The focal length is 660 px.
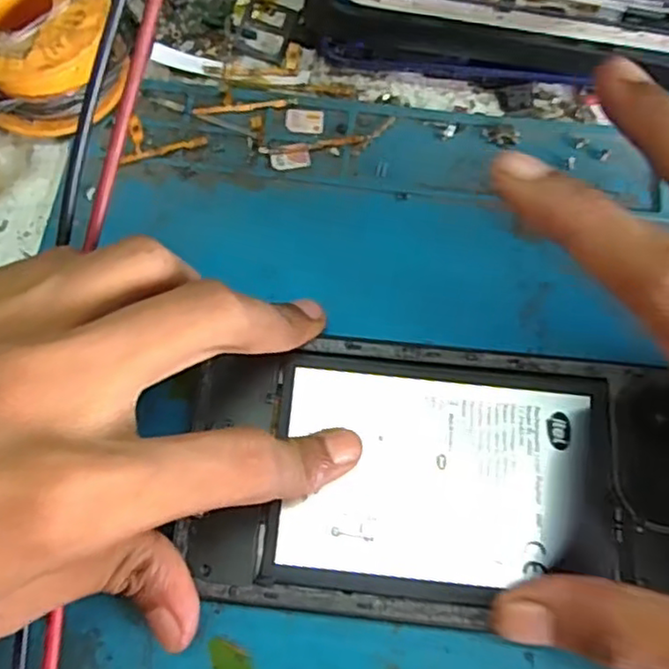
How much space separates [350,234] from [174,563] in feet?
0.370

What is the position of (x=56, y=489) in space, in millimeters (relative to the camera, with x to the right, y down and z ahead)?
(-49, 27, 112)

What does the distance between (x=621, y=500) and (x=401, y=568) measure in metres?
0.062

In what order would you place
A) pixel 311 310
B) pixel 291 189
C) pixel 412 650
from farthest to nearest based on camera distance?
pixel 291 189
pixel 311 310
pixel 412 650

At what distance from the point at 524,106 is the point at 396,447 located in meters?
0.129

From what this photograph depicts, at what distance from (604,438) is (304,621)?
0.095 metres

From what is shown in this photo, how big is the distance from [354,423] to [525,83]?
13.6 cm

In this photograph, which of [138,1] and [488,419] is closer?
[488,419]

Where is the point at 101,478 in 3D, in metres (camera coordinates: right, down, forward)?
(-0.043, 0.026, 0.119)

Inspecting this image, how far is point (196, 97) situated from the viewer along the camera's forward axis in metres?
0.228

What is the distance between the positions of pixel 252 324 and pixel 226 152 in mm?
87

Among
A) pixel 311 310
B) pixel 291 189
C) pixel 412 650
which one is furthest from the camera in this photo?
pixel 291 189

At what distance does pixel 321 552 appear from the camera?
0.171m

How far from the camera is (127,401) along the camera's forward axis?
0.138 meters

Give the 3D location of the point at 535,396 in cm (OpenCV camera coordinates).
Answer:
(5.6, 1.8, 18.8)

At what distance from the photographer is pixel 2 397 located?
0.118 m

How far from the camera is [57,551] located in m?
0.115

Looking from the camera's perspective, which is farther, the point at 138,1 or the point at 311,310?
the point at 138,1

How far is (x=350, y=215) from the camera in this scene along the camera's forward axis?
0.708 ft

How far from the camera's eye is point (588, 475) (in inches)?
7.09

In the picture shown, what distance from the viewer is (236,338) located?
15.5 cm

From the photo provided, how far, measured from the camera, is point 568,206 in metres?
0.143

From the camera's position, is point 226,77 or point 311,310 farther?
point 226,77
